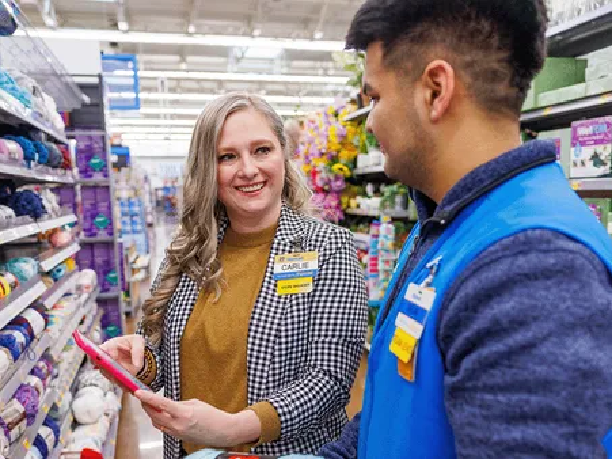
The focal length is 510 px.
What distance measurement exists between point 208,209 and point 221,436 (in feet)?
2.22

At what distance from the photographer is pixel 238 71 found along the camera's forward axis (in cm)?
1350

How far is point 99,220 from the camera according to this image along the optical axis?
5.50 metres

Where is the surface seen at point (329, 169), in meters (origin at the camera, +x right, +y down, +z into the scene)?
(0.24, -0.62, 5.24)

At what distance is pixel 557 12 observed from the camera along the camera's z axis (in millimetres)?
2930

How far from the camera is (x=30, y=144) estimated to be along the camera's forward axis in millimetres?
2819

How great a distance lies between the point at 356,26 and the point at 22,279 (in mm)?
2398

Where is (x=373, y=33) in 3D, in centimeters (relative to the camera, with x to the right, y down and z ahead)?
(10, -30, 77)

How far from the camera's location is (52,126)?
3.52 metres

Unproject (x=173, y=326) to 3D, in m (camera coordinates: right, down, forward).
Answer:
(-0.40, 0.30, 1.56)

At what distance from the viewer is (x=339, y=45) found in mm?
9705

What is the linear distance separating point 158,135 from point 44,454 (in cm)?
2274

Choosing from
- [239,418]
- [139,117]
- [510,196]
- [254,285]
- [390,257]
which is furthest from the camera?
[139,117]

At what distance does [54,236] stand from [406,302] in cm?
354

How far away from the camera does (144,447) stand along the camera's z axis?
359cm

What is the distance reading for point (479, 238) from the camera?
0.62 meters

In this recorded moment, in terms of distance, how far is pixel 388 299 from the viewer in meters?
0.89

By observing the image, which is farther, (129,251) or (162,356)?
(129,251)

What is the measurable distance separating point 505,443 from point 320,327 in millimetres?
922

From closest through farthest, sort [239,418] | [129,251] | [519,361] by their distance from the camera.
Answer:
[519,361] < [239,418] < [129,251]

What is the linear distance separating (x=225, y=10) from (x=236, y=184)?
9578 mm

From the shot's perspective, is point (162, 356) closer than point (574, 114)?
Yes

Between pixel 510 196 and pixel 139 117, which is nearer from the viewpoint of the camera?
pixel 510 196
